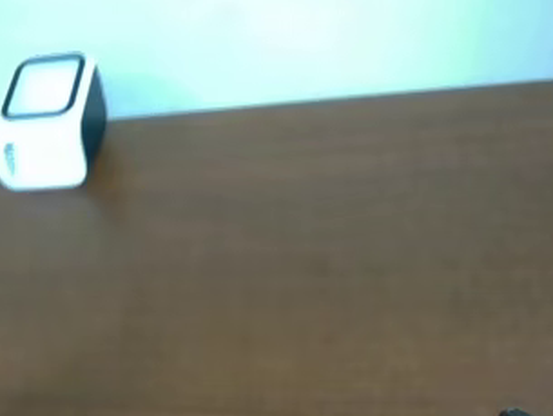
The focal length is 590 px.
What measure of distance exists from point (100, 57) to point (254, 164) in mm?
218

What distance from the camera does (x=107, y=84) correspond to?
0.630 m

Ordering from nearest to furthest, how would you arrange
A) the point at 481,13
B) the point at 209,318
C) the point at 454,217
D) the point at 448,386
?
1. the point at 448,386
2. the point at 209,318
3. the point at 454,217
4. the point at 481,13

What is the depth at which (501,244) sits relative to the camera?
16.64 inches

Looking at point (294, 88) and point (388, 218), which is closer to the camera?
point (388, 218)

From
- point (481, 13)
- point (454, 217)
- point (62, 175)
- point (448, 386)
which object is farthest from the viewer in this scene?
point (481, 13)

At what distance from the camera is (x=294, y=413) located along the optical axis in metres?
0.319

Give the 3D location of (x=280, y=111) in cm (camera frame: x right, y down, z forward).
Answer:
(0.2, -10.0, 62.3)

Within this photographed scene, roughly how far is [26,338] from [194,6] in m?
0.364

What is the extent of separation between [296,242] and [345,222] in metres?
0.043

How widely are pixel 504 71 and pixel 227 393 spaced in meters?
0.454

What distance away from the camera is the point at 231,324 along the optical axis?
0.377 m

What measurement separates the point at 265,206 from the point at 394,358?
181 millimetres

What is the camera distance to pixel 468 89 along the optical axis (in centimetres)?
62.4

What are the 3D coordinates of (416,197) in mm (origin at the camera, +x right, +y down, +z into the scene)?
(107, -8, 478)

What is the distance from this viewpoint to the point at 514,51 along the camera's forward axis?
612 millimetres

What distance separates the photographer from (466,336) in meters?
0.356

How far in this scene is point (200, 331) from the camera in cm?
37.3

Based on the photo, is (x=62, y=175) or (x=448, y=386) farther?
(x=62, y=175)

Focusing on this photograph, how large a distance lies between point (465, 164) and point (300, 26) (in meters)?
0.212

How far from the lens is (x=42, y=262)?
445mm

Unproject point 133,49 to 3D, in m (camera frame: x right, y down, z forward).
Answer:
(-0.151, -0.165, 0.607)

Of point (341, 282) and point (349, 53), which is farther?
point (349, 53)
